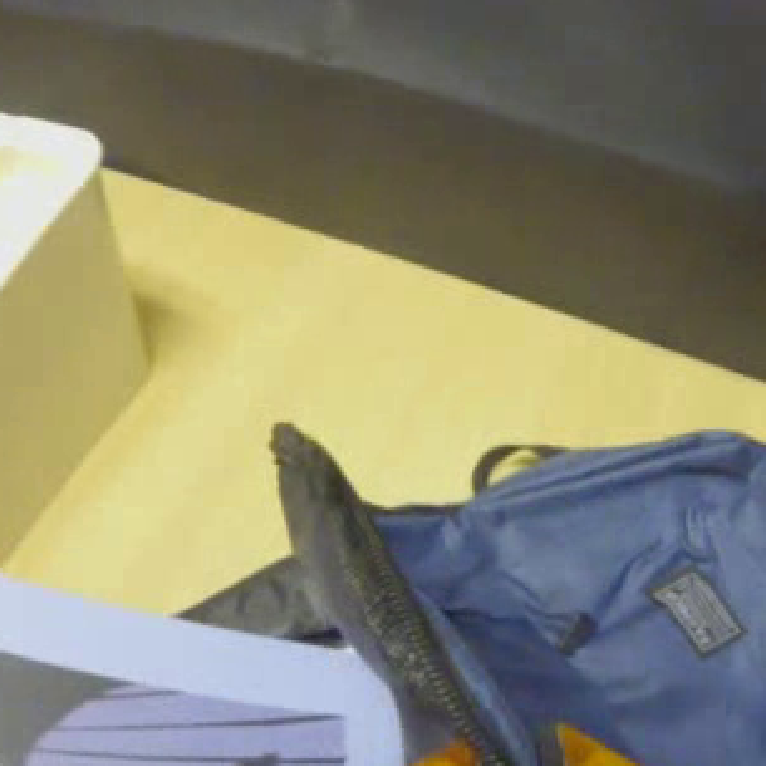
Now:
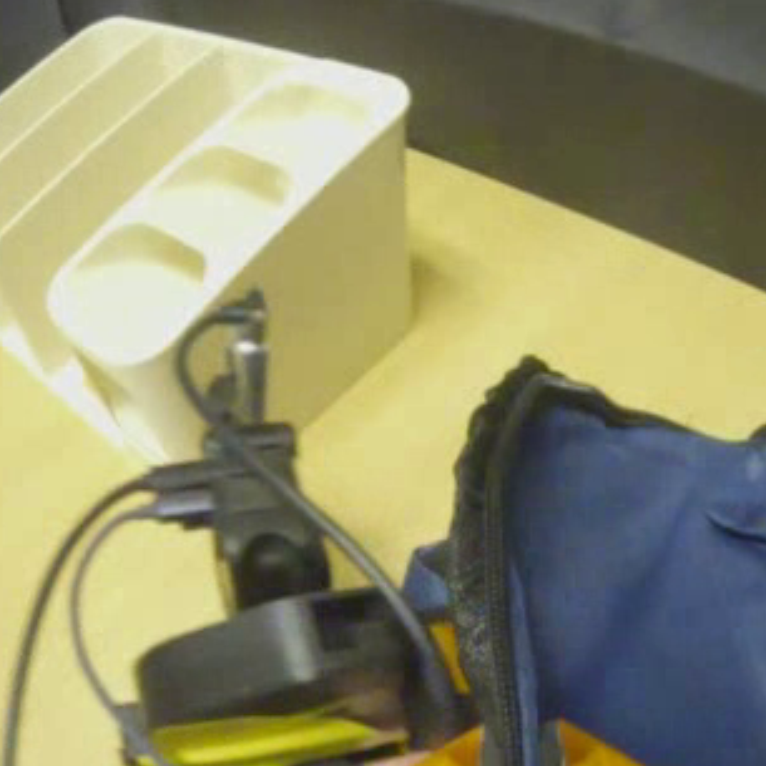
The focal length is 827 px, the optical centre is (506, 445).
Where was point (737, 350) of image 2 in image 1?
[479, 358]
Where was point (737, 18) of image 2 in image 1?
[439, 26]
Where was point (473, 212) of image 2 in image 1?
[202, 241]
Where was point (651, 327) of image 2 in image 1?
[383, 346]
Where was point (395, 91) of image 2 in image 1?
[87, 146]
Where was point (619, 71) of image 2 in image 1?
[326, 88]
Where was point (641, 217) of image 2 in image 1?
[366, 231]
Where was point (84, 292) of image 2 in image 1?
out of view
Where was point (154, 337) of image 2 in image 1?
out of view
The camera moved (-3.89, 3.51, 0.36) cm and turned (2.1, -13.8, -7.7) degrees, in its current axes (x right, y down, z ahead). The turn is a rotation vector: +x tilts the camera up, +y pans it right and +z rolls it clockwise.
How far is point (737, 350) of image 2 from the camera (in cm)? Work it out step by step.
In image 1: (479, 358)
Lens distortion: too large to triangulate
Depth by eye ≈ 54.2 cm
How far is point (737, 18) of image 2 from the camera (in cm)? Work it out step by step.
In image 1: (439, 26)
Lens distortion: too large to triangulate
Depth by eye ≈ 43.4 cm
